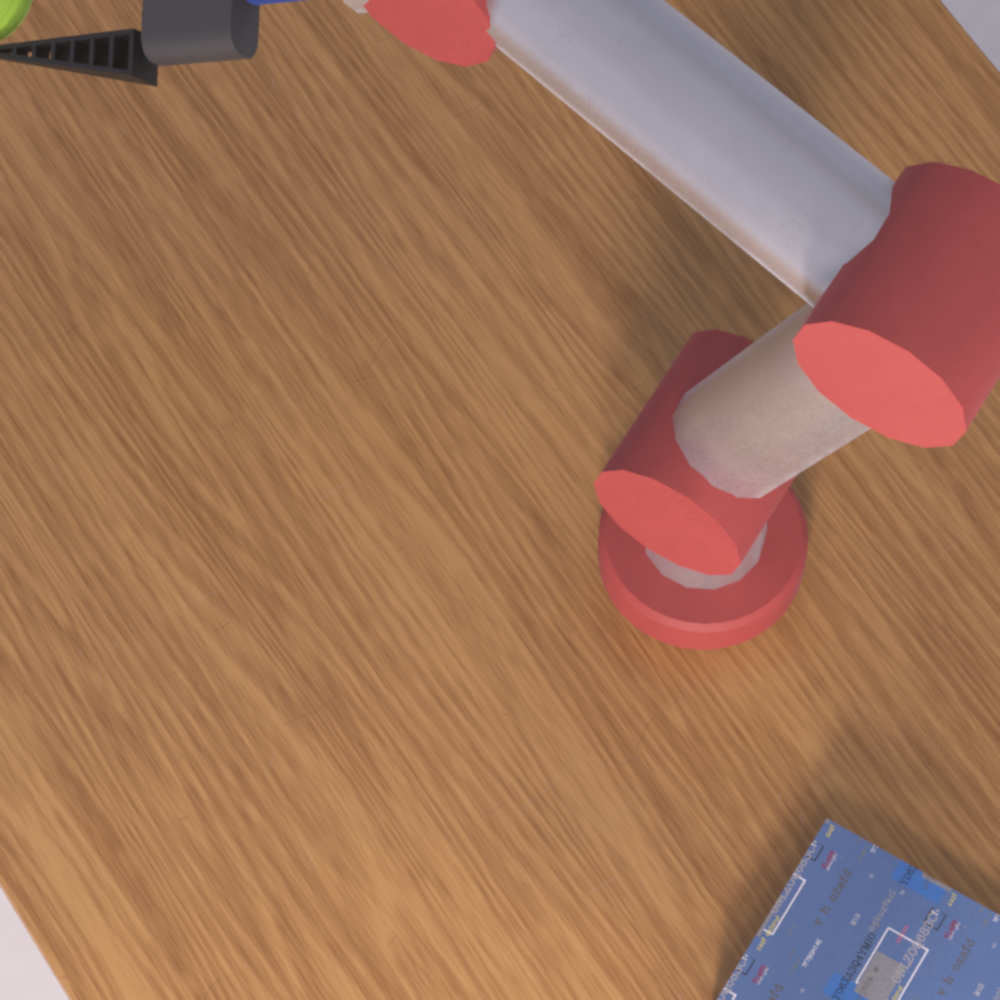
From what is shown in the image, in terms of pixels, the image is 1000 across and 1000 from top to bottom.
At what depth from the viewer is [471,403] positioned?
228.1 centimetres

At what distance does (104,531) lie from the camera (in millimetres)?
2245

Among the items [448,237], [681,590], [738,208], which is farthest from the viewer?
[448,237]

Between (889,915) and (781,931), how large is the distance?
65 mm

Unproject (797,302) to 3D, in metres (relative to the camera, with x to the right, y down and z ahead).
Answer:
(0.192, -0.128, 2.311)

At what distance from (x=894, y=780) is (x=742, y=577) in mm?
154

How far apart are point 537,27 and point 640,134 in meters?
0.088

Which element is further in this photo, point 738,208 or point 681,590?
point 681,590

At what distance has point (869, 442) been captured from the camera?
226.8 cm

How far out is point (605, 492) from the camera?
209.3 cm

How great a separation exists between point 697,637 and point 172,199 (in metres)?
0.466

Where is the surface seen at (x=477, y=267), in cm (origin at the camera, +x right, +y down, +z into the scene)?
(-1.5, -15.1, 232.4)

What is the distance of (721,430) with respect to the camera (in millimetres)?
1992

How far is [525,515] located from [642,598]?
0.108 m

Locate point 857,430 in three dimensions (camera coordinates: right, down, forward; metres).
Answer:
(0.191, -0.037, 1.912)

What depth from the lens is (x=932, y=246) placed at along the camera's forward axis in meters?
1.774

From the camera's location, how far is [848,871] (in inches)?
83.49

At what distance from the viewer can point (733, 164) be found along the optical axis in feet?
6.031

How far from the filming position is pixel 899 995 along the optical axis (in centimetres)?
208.8

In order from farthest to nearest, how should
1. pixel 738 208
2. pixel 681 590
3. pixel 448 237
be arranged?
pixel 448 237, pixel 681 590, pixel 738 208

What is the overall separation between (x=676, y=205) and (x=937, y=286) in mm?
593

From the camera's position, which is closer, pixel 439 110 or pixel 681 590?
pixel 681 590
